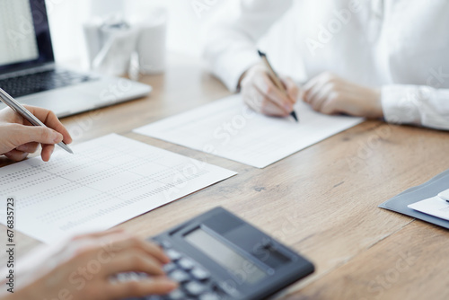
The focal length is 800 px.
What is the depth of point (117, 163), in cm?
105.8
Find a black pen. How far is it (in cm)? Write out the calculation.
Pixel: (276, 79)
Endpoints: (259, 50), (298, 121)
Size in the image = sqrt((298 - 259)^2 + (121 - 50)^2) = 81 px
True size ≈ 12.8 cm
Depth = focal length * true size / size in the image = 800 * 12.8 / 81 = 126.4 cm
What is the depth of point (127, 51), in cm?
143.2
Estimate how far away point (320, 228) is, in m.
0.93
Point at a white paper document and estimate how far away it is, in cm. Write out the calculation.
Pixel: (247, 131)
Endpoints: (136, 129), (358, 122)
Size in the image = sqrt((358 - 136)^2 + (129 - 122)^2) = 222 px
True size ≈ 32.9 cm
Depth = focal length * true size / size in the image = 800 * 32.9 / 222 = 118.6 cm
